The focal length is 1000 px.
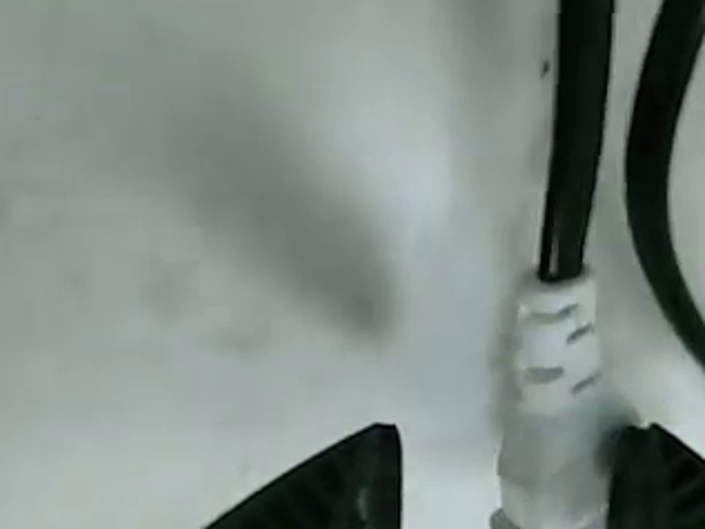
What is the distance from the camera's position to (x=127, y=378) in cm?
13.8

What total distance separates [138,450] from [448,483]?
43mm

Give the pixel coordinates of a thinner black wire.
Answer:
(652,143)

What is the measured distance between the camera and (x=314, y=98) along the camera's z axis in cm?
11.5

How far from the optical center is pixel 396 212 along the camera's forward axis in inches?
4.70

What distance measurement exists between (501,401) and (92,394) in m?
0.055

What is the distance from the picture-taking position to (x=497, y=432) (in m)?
0.131

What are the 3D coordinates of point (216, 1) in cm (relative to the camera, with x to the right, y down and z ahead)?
(-1.4, -2.8, 11.2)

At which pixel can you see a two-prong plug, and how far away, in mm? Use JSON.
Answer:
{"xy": [552, 447], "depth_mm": 123}

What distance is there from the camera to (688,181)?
0.111m

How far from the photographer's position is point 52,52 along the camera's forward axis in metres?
0.118

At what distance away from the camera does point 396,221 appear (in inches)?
4.72

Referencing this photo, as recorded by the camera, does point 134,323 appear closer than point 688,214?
No

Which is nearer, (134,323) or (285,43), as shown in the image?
(285,43)

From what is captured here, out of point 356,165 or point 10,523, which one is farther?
point 10,523

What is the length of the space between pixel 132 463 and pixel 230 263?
1.45 inches

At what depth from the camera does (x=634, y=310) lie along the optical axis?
0.392 feet

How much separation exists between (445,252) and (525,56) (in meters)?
0.025

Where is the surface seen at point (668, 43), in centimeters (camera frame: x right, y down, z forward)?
(3.2, -2.2, 9.9)

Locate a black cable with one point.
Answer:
[579,25]
